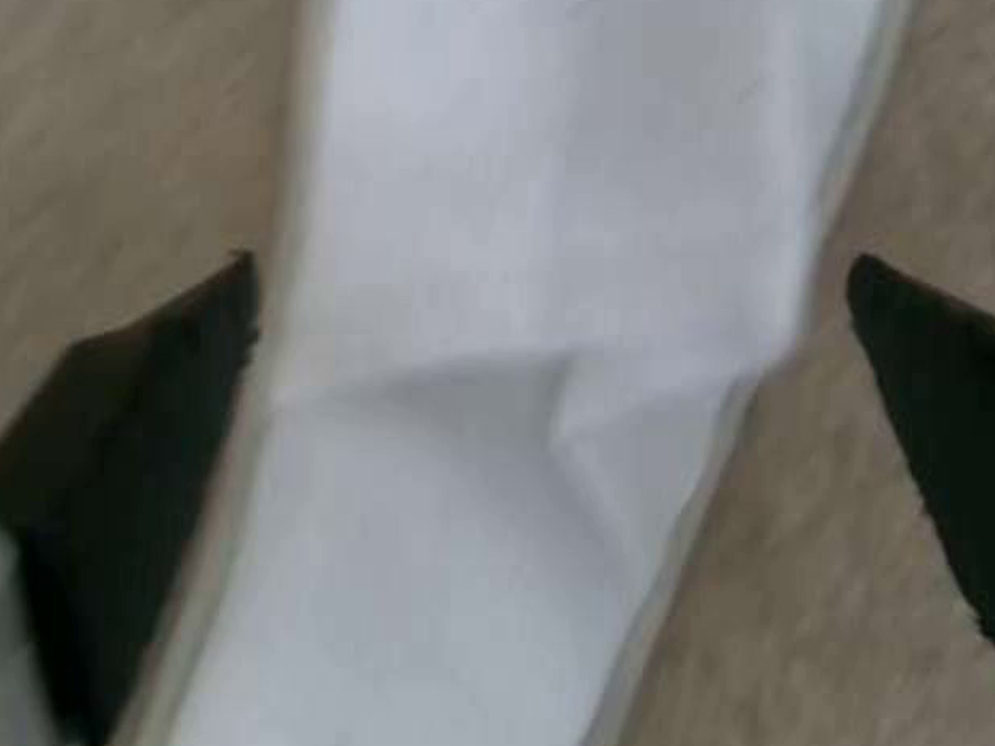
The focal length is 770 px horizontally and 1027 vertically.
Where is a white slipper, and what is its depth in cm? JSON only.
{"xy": [585, 199], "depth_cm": 15.2}
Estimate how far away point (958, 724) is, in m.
0.17
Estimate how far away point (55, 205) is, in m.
0.15
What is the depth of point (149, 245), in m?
0.15
